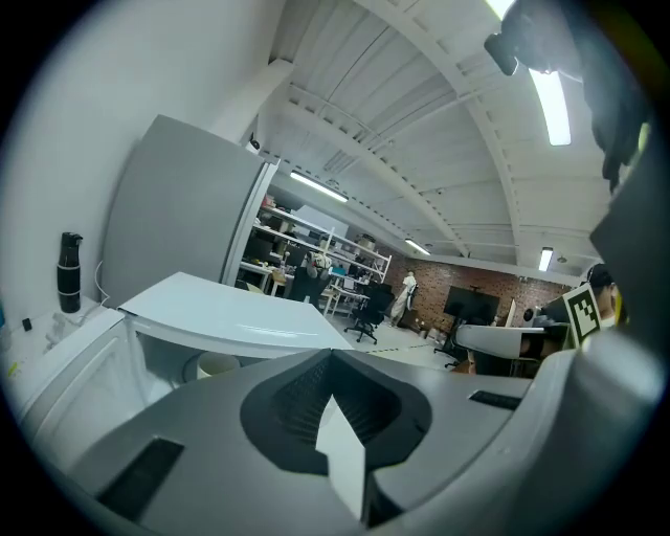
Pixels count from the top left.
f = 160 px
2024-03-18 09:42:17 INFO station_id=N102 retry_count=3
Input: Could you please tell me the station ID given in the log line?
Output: The station ID is N102.
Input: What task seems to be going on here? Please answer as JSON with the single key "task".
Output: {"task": "reaching toward an open white compartment with a cup inside"}
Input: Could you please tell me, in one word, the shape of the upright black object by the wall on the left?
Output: Cylindrical
Input: What's the camera's distance to the pale cup seen at column 216, row 365, in m? Leave out the unit.
Output: 0.28
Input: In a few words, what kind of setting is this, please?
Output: An office or workshop
